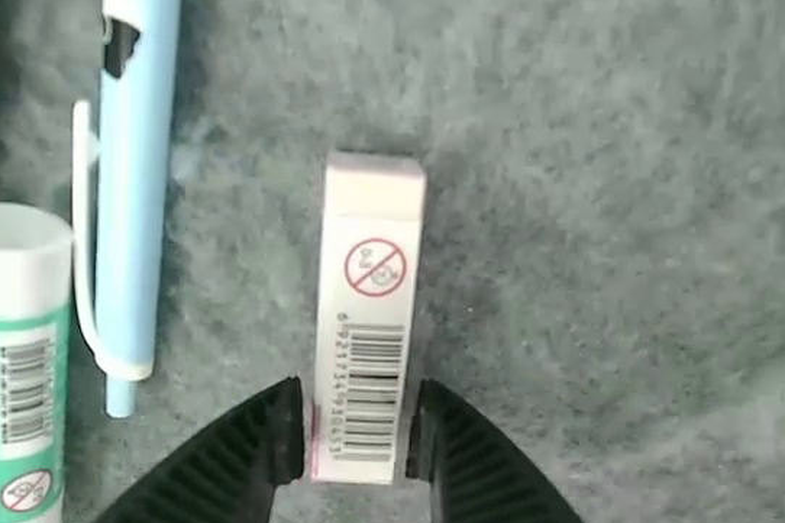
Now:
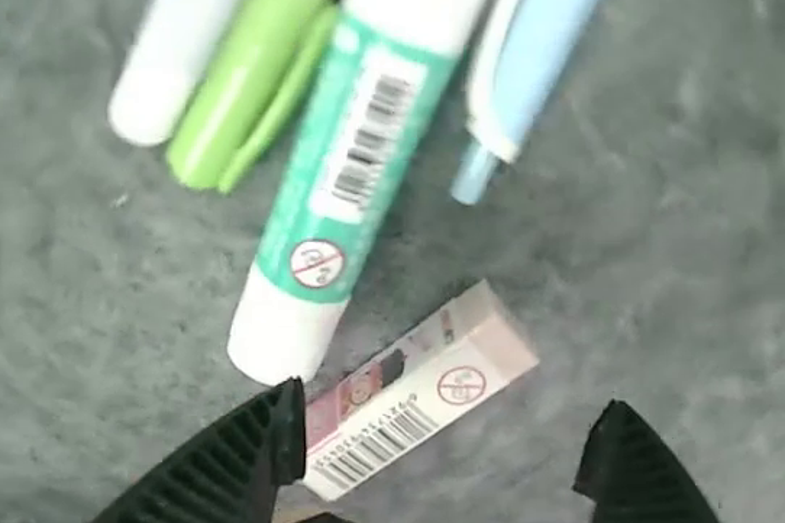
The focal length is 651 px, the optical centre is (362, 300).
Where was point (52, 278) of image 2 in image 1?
out of view
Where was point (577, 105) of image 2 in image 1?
[193, 312]
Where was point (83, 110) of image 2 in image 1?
out of view
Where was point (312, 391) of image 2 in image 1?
out of view
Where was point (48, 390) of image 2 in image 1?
out of view
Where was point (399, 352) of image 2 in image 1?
out of view
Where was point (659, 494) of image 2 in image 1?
on the gripper
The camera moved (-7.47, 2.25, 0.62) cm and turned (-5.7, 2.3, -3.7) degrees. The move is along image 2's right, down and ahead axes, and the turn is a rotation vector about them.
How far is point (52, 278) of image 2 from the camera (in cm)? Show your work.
Match in image 1: out of view, so can't triangulate
Estimated depth ≈ 13.7 cm
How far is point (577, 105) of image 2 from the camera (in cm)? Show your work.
Match in image 1: (193, 312)
Lens distortion: small
Without the rotation = (193, 312) rotated by (5.7, -2.3, 3.7) degrees = (166, 235)
Shift in x = 166 - 577 = -411 px
Pixels from centre = 166 - 362 = -196 px
Depth = (focal length · move right - pixels from centre · move ahead) / shift = (651 · (-7.47) - (-196) · 0.62) / (-411) = (-4862.97 - (-121.52)) / (-411) = -4741.45 / (-411) = 11.5 cm
